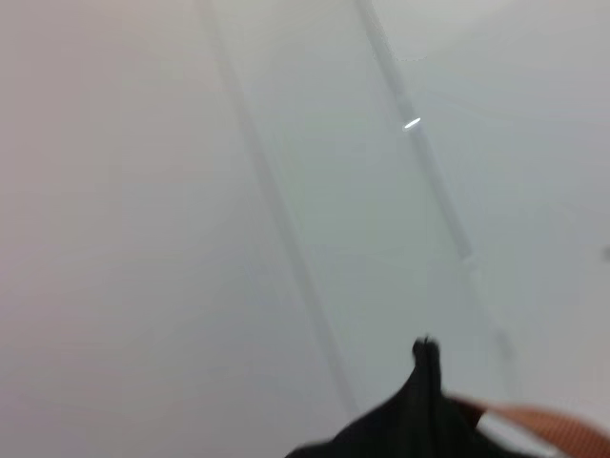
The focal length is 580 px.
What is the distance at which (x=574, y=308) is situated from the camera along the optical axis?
888mm

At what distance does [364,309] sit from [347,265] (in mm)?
55

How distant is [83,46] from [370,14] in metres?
0.648

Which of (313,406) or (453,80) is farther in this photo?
(453,80)

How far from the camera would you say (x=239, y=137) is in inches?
24.94

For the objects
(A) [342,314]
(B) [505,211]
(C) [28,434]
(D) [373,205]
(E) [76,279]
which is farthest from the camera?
(B) [505,211]

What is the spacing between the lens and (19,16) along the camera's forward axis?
0.478 meters

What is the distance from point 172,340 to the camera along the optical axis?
0.466m

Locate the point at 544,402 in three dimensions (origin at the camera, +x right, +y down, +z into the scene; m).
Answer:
(0.380, 0.263, 0.905)

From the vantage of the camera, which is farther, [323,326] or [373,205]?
[373,205]

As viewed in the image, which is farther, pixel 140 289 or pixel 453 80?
pixel 453 80

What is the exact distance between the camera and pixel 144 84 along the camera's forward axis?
0.552m

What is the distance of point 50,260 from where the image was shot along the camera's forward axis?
16.48 inches

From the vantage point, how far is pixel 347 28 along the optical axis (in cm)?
98.2

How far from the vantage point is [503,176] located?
0.931 metres

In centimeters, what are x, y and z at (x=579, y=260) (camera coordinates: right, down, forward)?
(42.3, 4.3, 88.5)

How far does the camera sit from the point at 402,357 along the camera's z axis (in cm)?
69.6

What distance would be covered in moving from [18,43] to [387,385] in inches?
19.35

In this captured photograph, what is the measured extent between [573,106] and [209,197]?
0.615 meters

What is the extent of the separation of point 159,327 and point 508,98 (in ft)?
2.301

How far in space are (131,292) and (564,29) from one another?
769 millimetres

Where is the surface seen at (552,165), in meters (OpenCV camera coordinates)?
(0.389, -0.101, 0.899)

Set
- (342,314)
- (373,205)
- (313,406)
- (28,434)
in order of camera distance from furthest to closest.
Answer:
(373,205), (342,314), (313,406), (28,434)
